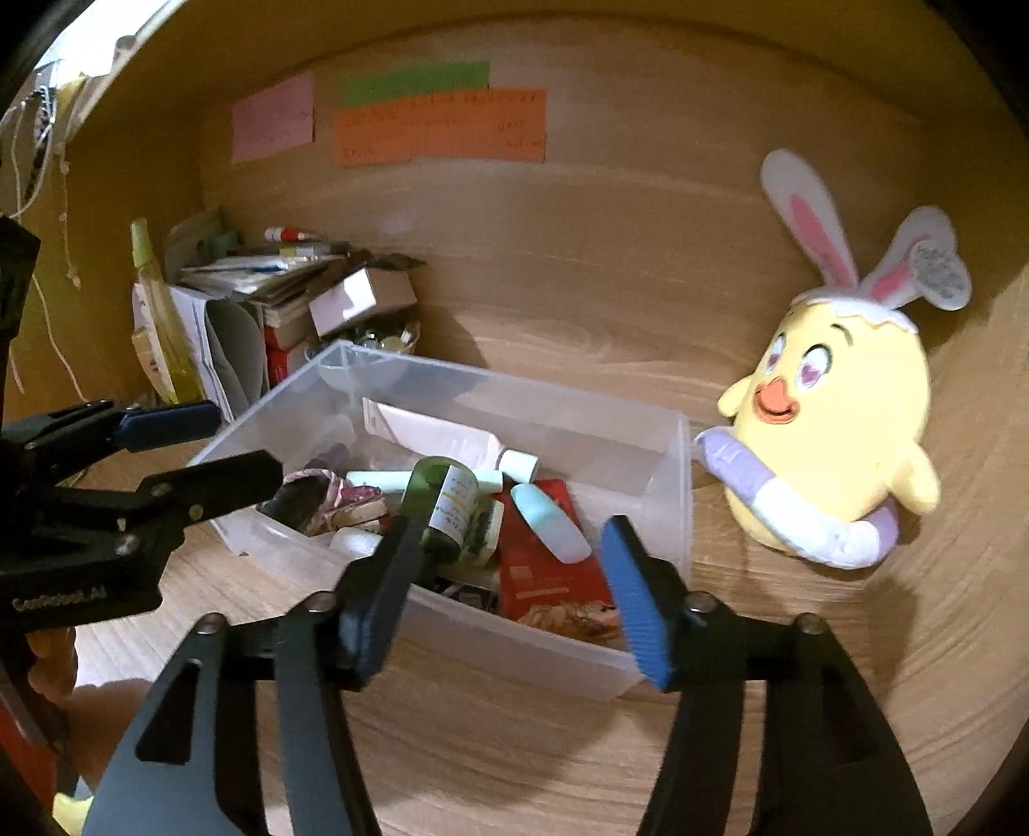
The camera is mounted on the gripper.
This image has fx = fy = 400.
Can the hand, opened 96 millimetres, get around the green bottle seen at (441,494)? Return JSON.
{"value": true}

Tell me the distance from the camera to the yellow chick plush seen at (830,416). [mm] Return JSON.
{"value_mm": 162}

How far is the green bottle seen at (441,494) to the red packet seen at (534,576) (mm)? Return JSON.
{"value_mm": 65}

